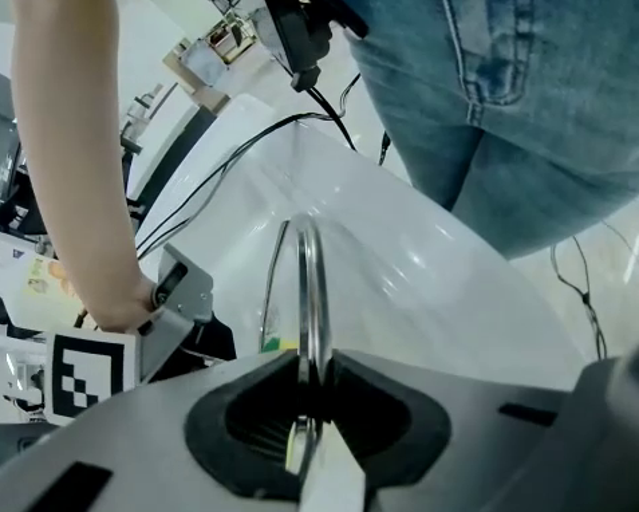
Where along the depth axis is the surface at (142, 227), counting from the camera?
1. 0.648m
2. 0.331m
2
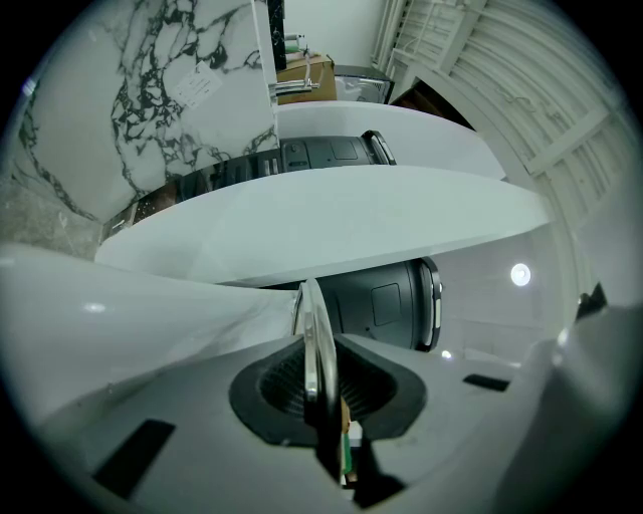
Where along the depth axis is the surface at (232, 200), counting from the camera?
1. 0.129m
2. 1.343m
3. 0.615m
4. 0.282m
4
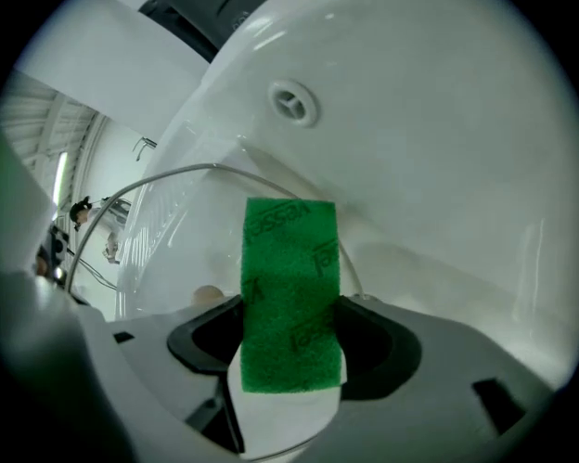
Where along the depth axis is the surface at (304, 357), counting from the camera?
1. 0.075m
2. 0.308m
3. 0.152m
1
